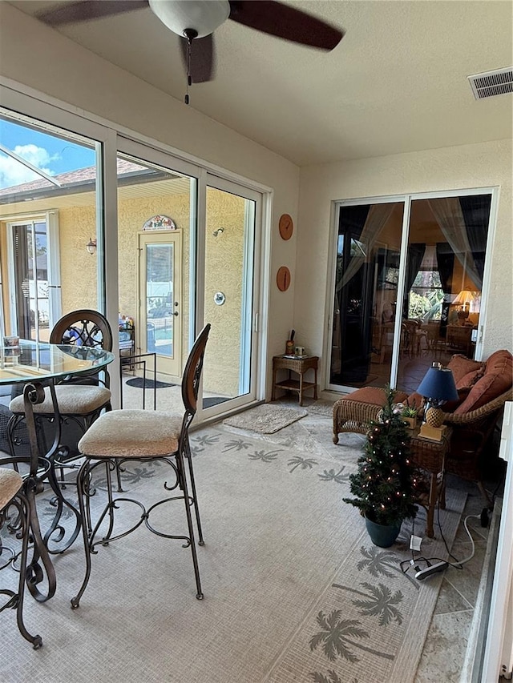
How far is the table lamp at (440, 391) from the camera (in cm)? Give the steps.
Edges: (436, 363), (436, 427)
Real size ≈ 37.6 cm
Apparent size = 427 − 363 = 64 px
Focal length ≈ 400 px
Distance = focal length × real size ÷ apparent size = 400 × 37.6 ÷ 64 = 235.0 cm
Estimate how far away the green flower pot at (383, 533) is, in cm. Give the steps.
Edges: (365, 524), (401, 524)
Real size ≈ 19.7 cm
Apparent size = 401 − 365 = 36 px
Distance = focal length × real size ÷ apparent size = 400 × 19.7 ÷ 36 = 218.9 cm
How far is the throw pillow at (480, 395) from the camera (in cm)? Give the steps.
Edges: (455, 412), (512, 375)
Real size ≈ 44.8 cm
Apparent size = √((512 − 455)² + (412 − 375)²) = 68 px
Distance = focal length × real size ÷ apparent size = 400 × 44.8 ÷ 68 = 263.5 cm
